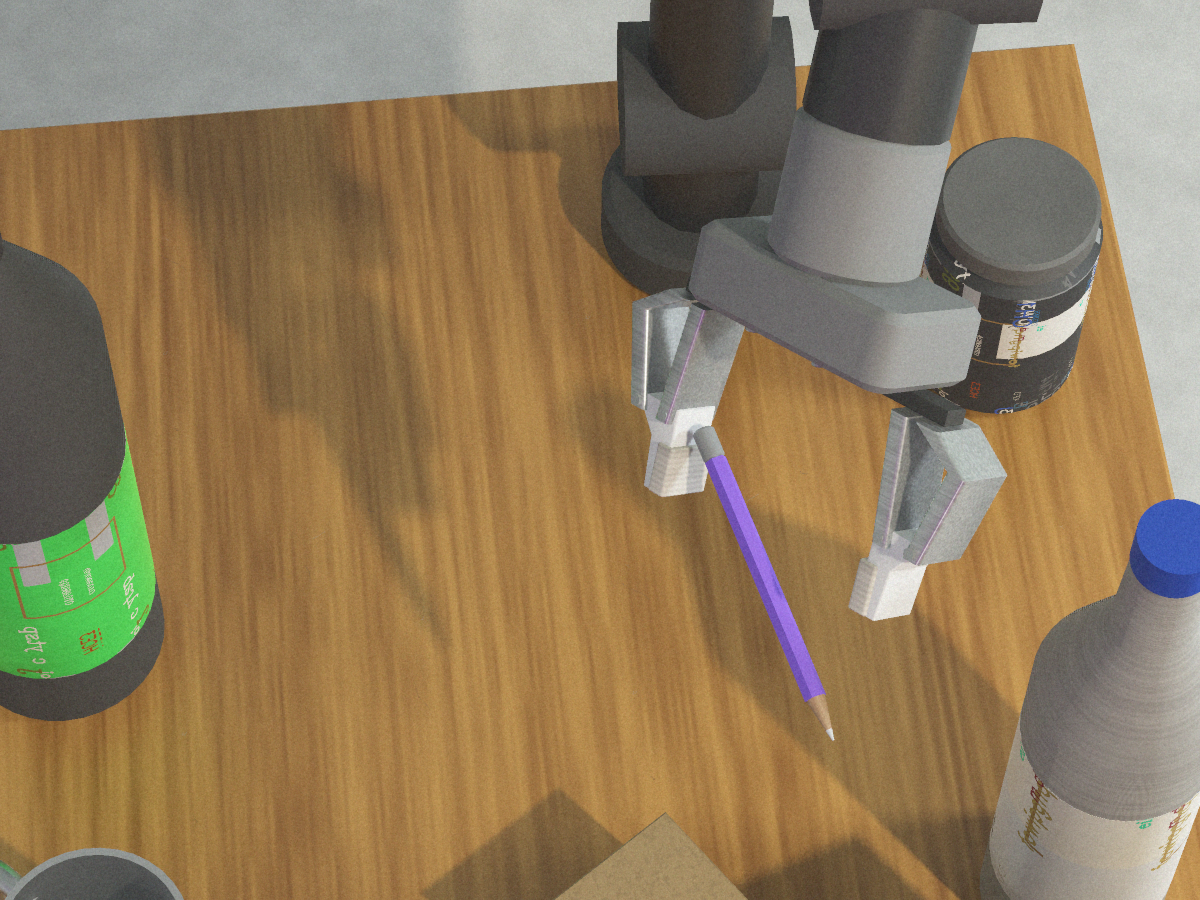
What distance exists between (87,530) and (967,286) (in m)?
0.39

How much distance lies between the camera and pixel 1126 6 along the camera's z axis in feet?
8.54

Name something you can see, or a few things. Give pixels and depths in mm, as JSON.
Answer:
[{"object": "pencil", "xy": [763, 574], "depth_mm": 1259}, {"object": "bottle", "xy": [1109, 735], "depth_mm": 1257}]

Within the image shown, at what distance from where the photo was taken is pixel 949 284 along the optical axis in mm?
1491

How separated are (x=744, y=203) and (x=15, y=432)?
41.6 cm

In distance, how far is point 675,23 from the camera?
56.73 inches

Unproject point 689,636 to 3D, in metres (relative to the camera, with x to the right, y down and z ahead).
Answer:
(0.039, 0.082, 1.505)

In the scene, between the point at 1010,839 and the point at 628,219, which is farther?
the point at 628,219

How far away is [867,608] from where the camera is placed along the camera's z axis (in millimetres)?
1212

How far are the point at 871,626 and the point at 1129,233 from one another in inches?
41.27

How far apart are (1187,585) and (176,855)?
479 mm

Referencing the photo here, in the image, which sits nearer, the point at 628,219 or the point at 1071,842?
the point at 1071,842

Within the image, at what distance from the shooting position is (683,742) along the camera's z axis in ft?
4.85

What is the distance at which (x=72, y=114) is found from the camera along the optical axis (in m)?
2.54

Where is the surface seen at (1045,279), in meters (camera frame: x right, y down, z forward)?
(0.191, -0.073, 1.472)

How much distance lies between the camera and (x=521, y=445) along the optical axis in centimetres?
155.4

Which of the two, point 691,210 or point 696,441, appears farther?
point 691,210

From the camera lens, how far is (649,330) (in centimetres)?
128.1
